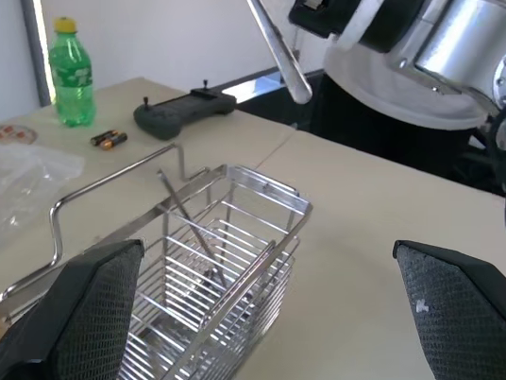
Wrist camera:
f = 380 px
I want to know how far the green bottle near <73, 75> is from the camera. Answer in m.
0.575 m
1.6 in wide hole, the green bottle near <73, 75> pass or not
no
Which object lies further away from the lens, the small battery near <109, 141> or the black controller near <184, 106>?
the black controller
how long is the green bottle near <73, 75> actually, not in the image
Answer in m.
0.160 m
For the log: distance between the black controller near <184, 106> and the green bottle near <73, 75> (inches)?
7.5 in
